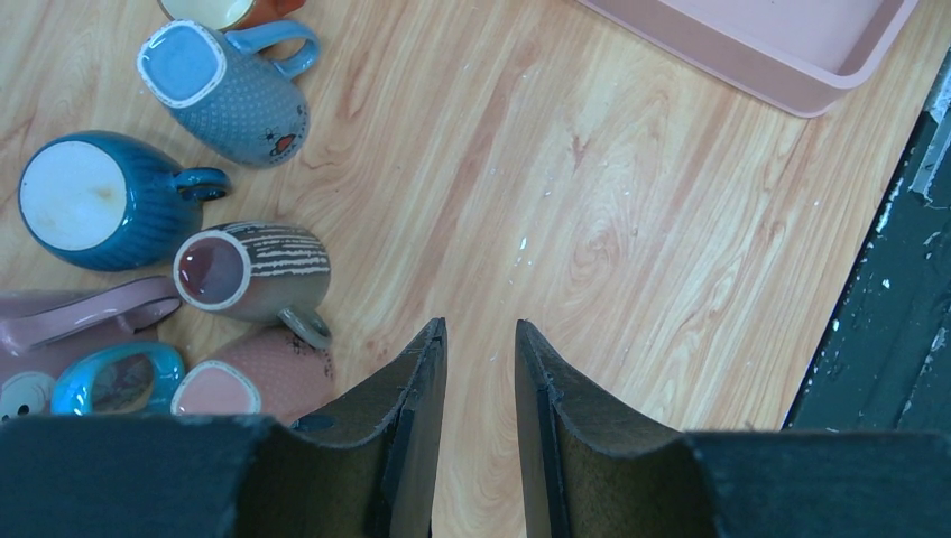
The pink tray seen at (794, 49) lies to the gripper's right.
Relative to my fingers, the mug seen at (110, 196) is on my left.
In the gripper's forward direction, the gap from the tips to the mug seen at (110, 196) measures 124 mm.
Along the tool axis, the pink tray sits beyond the tool tip by 233 mm.
